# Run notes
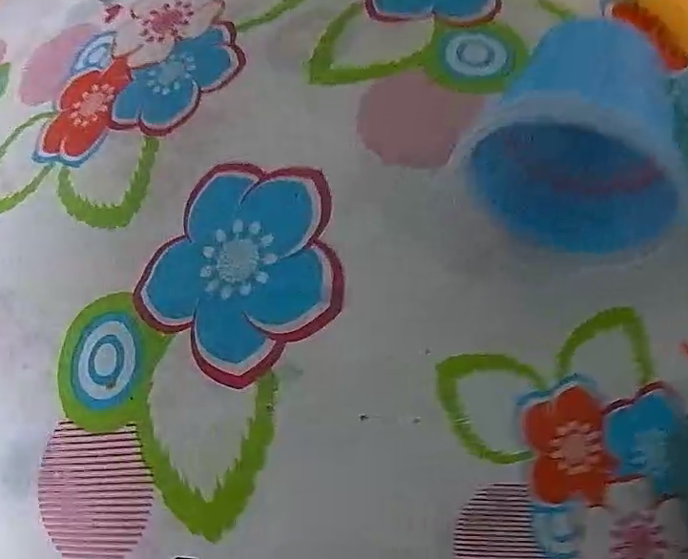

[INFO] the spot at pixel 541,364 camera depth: 7.6 inches
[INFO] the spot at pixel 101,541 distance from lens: 7.8 inches
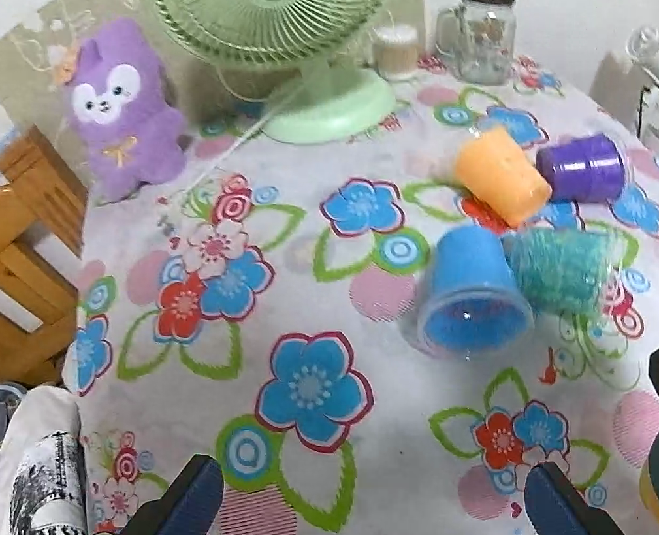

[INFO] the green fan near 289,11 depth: 11.7 inches
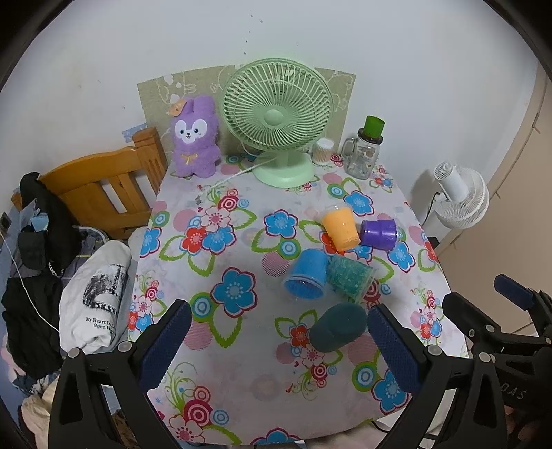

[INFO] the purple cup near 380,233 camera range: 16.0 inches
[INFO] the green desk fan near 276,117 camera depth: 13.4 inches
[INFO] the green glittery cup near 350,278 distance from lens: 13.6 inches
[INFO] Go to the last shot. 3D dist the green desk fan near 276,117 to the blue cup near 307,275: 11.1 inches
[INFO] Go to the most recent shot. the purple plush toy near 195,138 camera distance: 18.4 inches
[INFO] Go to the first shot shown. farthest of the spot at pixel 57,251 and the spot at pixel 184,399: the spot at pixel 57,251
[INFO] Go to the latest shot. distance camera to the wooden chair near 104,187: 23.1 inches
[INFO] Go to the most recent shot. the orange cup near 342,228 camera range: 16.1 inches
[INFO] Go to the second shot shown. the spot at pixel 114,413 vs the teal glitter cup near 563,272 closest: the teal glitter cup near 563,272
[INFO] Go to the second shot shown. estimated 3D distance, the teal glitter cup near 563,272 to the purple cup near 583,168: 5.3 inches
